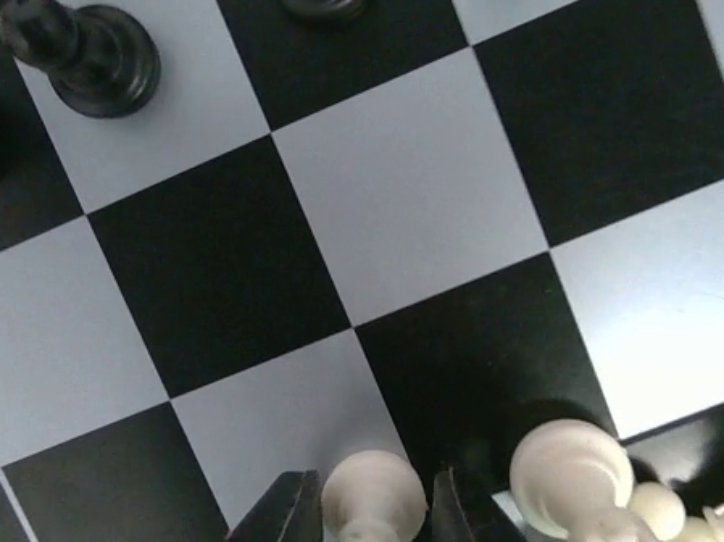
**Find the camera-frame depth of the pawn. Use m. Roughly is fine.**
0.09

